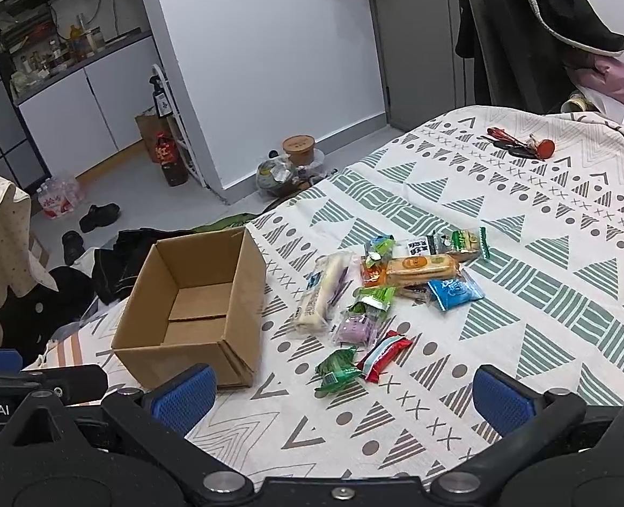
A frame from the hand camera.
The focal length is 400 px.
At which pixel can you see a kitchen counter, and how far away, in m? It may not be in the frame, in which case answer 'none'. [88, 61], 2.00 m
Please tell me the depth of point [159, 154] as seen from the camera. 1.82 m
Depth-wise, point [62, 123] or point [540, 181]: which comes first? point [540, 181]
